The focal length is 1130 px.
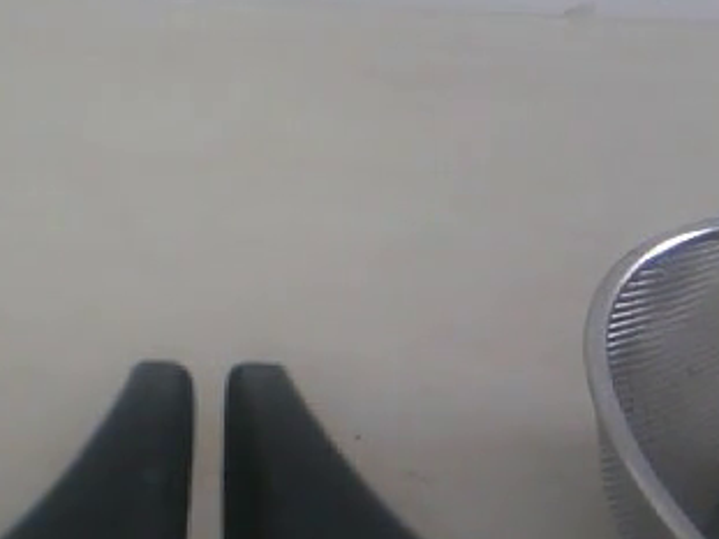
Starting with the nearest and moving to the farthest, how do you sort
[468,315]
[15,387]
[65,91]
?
[15,387]
[468,315]
[65,91]

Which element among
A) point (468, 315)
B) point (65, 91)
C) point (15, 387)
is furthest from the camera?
point (65, 91)

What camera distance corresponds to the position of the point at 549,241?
19.75 inches

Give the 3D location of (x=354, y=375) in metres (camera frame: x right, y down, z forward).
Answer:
(-0.002, 0.037, 0.408)

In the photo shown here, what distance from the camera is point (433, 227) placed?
49.5 centimetres

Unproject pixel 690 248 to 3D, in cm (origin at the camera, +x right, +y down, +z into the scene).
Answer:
(8.2, -0.6, 30.0)

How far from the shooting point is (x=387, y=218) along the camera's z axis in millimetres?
495

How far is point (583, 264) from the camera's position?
49.1cm

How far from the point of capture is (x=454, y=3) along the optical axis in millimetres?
726

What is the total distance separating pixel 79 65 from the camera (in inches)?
22.29

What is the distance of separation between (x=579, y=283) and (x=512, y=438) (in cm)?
10.5

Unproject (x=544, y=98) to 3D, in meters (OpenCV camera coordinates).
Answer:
(0.098, -0.092, 0.621)

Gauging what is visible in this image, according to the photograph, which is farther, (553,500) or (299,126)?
(299,126)

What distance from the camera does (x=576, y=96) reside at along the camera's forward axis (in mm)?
627

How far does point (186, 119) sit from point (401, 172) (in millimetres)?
106

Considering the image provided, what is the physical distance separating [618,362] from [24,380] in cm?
19.9

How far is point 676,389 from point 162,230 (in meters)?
0.23

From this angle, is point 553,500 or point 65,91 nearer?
point 553,500

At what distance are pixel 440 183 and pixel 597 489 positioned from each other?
0.604 feet

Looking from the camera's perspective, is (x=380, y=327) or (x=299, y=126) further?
(x=299, y=126)

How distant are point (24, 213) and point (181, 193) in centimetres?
6.8

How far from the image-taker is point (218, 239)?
18.14 inches

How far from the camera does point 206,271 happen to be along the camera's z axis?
1.446 ft
